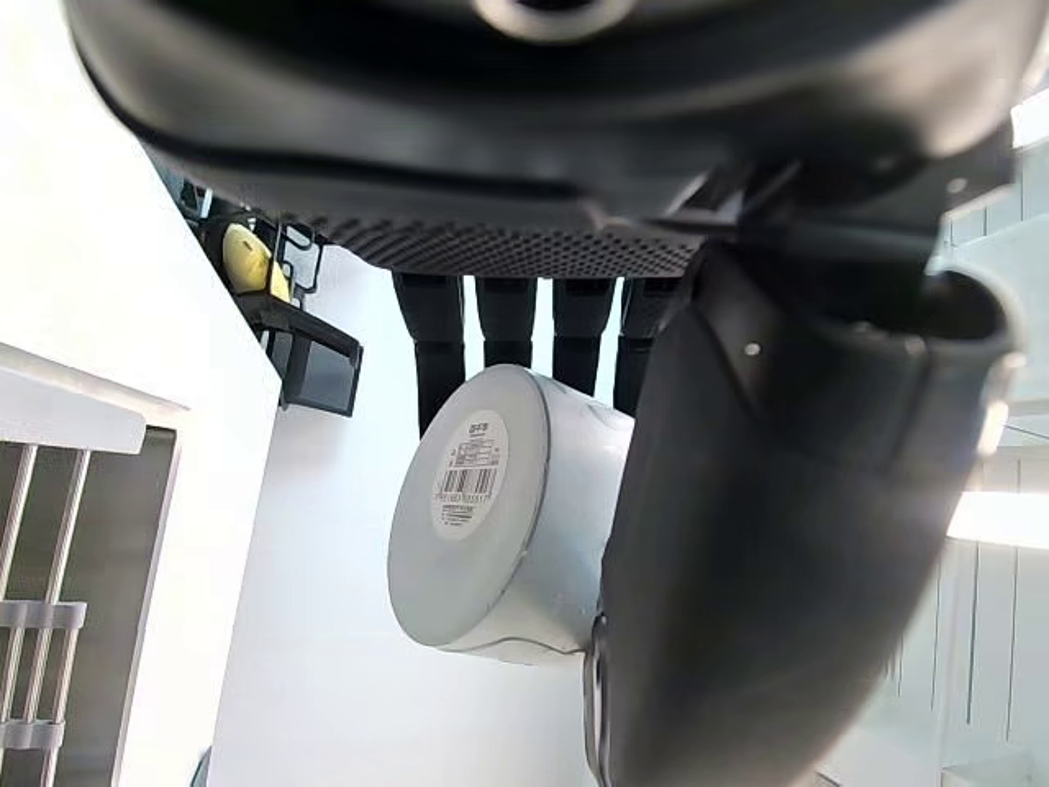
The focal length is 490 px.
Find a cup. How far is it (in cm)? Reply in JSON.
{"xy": [490, 510], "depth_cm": 10.1}
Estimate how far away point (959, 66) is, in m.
0.041
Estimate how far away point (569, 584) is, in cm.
9.1
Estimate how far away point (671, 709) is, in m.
0.061
